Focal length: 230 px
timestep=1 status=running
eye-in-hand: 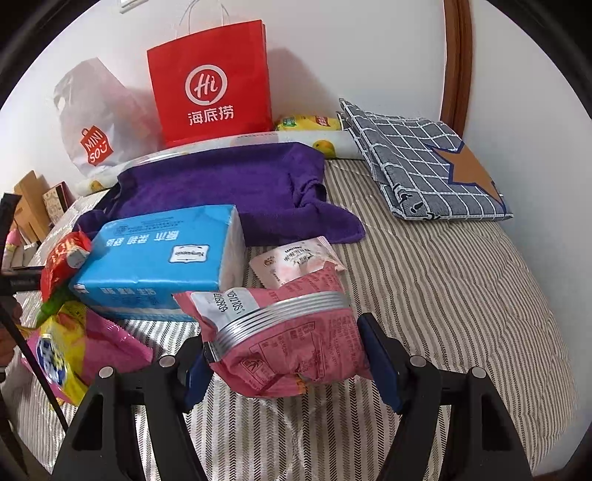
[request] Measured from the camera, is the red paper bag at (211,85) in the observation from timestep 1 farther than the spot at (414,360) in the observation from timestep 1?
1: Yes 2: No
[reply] 1
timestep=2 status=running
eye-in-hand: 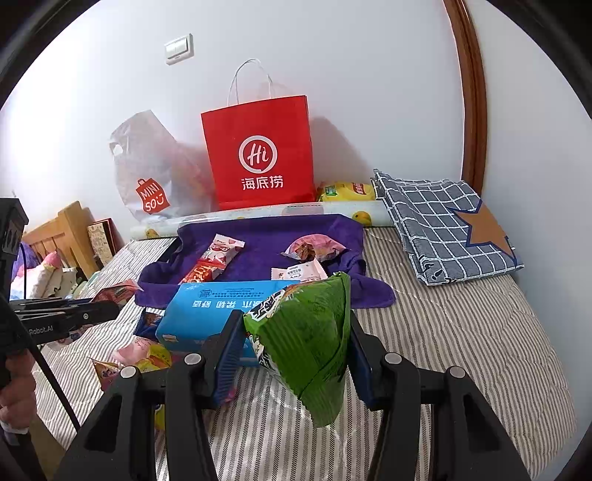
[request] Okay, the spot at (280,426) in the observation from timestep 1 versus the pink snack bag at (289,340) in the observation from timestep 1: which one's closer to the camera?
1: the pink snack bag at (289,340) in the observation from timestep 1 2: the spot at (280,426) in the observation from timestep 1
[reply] 1
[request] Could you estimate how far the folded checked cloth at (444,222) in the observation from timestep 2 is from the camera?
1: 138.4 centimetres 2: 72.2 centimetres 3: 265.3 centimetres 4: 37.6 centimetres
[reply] 4
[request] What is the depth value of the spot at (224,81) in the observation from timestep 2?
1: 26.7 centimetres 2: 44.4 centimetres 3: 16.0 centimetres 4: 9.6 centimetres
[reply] 2
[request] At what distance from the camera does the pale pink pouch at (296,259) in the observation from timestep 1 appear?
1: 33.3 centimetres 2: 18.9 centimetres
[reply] 2
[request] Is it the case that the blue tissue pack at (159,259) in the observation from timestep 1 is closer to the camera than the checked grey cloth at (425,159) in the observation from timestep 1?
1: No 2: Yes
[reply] 2
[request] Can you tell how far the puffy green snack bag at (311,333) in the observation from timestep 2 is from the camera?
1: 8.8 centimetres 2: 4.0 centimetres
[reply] 1
